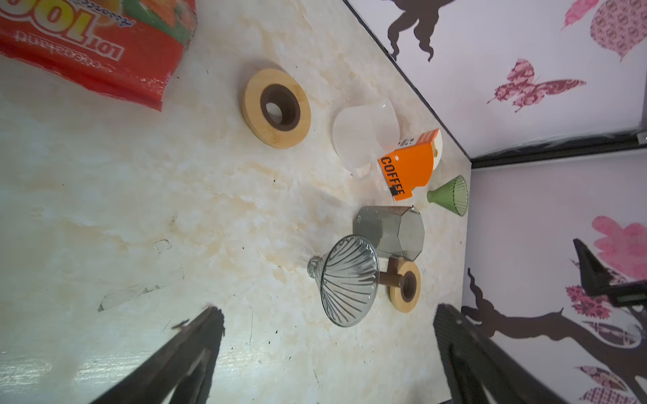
1. fingertips to the red candy bag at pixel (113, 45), full move in tool frame pls
Use inches.
7.0 to the left; 4.2 up; 6.4 forward
